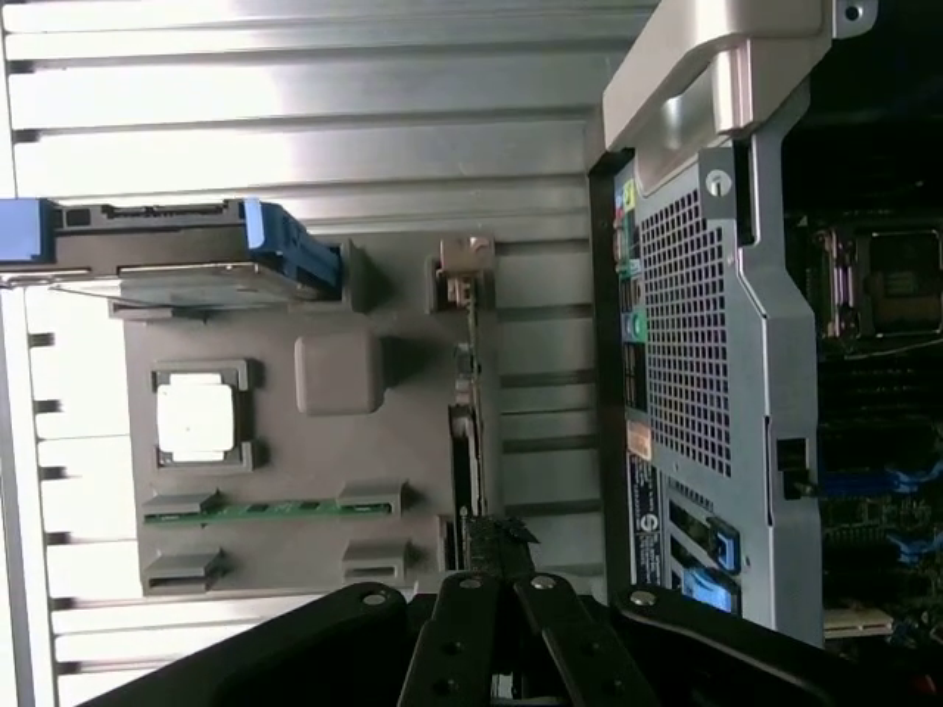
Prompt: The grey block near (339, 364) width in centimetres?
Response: Roughly 3.0 centimeters

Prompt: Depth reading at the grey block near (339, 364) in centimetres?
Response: Roughly 20.2 centimeters

